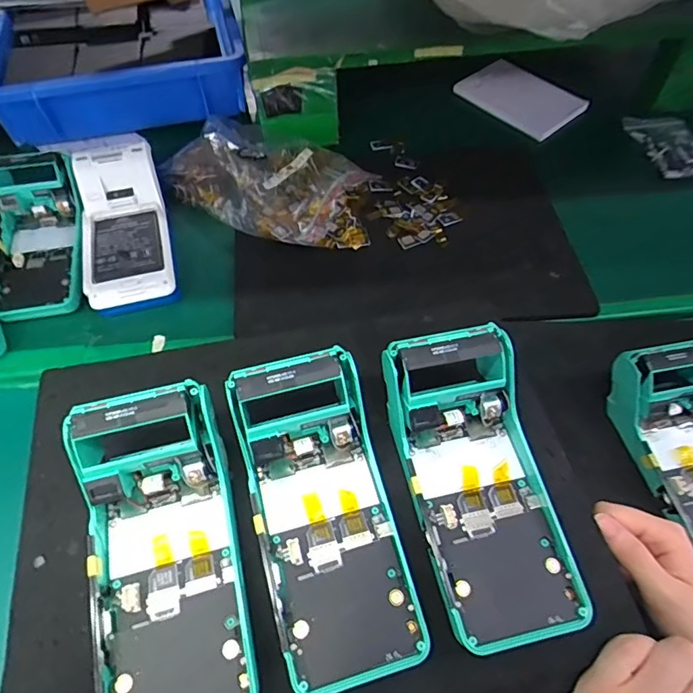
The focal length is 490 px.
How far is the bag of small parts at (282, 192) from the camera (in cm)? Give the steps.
Endpoints: (160, 165), (367, 234)
Actual size ≈ 23.7 cm
Size in pixels = √((367 − 160)² + (234 − 165)²) = 218 px
Distance = focal length × actual size / size in pixels = 490 × 23.7 / 218 = 53.3 cm
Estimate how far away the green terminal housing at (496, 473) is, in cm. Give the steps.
Endpoints: (434, 334), (530, 645)
Actual size ≈ 19.6 cm
Size in pixels = √((530 − 434)² + (645 − 334)²) = 325 px
Distance = focal length × actual size / size in pixels = 490 × 19.6 / 325 = 29.6 cm
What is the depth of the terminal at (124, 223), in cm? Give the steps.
Endpoints: (114, 143), (136, 307)
Actual size ≈ 16.1 cm
Size in pixels = √((136 − 114)² + (307 − 143)²) = 165 px
Distance = focal length × actual size / size in pixels = 490 × 16.1 / 165 = 47.8 cm
